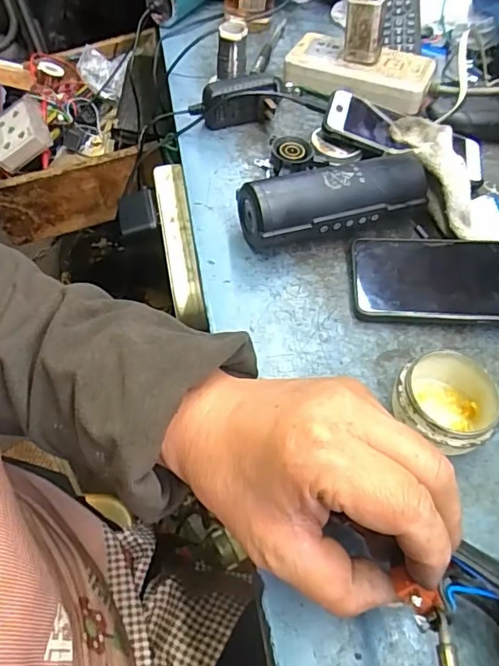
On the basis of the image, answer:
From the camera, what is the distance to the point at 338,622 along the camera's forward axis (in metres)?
0.277

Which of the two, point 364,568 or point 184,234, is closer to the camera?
point 364,568

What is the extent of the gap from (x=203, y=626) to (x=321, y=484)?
0.804ft

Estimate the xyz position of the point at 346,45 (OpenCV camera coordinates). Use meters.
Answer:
(0.099, -0.294, 0.516)

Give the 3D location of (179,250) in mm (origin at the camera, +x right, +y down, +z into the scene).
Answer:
(-62, -73, 454)

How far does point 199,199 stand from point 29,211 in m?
0.325

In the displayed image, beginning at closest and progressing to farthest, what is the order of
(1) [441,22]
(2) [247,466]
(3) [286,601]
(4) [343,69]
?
1. (2) [247,466]
2. (3) [286,601]
3. (4) [343,69]
4. (1) [441,22]

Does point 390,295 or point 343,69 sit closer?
point 390,295

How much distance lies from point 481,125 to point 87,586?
0.528 m

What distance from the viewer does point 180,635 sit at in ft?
1.250

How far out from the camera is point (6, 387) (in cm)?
28.3

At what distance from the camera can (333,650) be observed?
27.1 cm

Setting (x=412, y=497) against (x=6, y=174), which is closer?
(x=412, y=497)

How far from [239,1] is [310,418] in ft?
1.894

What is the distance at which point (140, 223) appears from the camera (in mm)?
486

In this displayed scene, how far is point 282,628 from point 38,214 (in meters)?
0.580

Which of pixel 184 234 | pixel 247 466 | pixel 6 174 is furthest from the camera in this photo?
pixel 6 174

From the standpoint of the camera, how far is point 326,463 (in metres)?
0.202

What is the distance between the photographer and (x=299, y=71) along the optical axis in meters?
0.537

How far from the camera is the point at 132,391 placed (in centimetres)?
25.1

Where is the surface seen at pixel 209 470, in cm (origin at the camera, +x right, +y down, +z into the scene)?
(-1.8, 6.1, 23.7)

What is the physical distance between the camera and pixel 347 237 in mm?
434

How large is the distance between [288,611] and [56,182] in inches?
21.82
